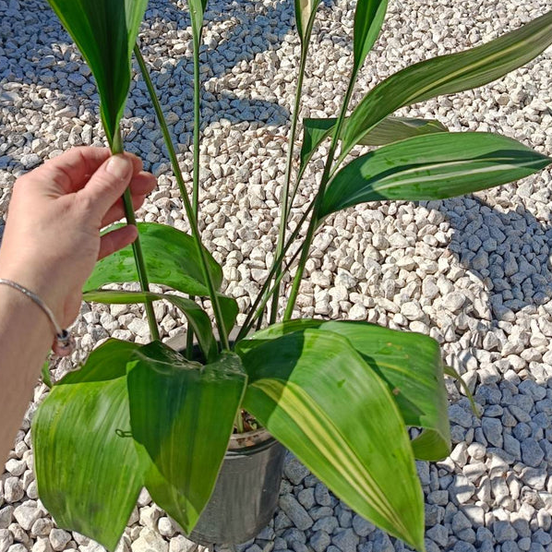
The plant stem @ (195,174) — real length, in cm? 41.2 cm
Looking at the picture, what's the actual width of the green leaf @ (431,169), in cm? 7.4 cm
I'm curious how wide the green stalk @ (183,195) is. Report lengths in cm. 0.7 cm
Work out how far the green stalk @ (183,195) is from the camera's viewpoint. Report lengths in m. 1.254 m
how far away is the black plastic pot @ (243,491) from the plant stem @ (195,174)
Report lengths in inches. 15.4 in
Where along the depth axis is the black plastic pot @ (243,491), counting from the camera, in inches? 51.2 in
